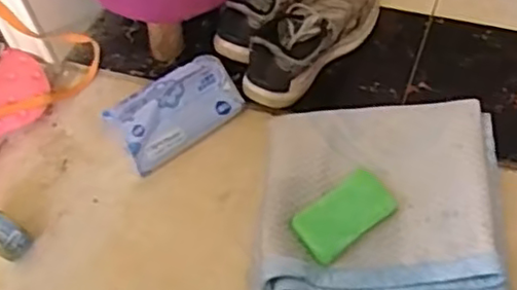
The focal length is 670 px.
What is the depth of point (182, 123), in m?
0.881
